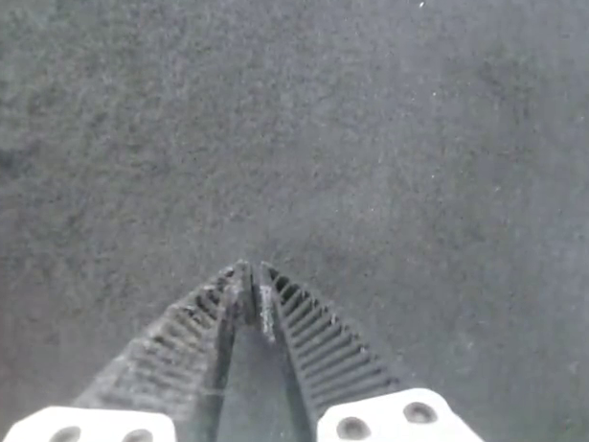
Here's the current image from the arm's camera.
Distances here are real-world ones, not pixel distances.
The direct distance between the spot at pixel (139, 218) and the spot at pixel (235, 86) works out to two inches.
From the spot at pixel (59, 36) to the spot at pixel (129, 105) it is one inch.
The z-distance from the camera to the spot at pixel (139, 218) is five inches.
Going straight from the spot at pixel (80, 319) to the spot at pixel (161, 278) covers one inch.
